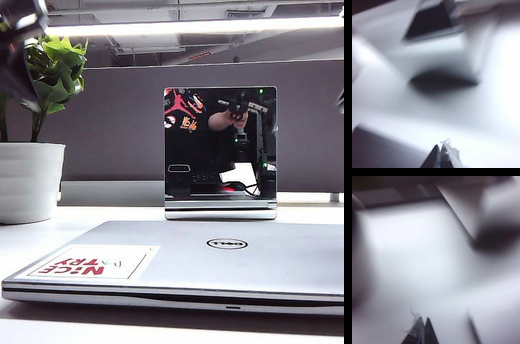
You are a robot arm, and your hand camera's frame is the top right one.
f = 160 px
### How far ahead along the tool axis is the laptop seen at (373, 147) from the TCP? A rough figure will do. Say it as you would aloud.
sixteen centimetres

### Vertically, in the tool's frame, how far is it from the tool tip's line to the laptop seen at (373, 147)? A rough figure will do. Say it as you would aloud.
twenty-two centimetres down

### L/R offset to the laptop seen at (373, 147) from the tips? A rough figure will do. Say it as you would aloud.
seventeen centimetres left

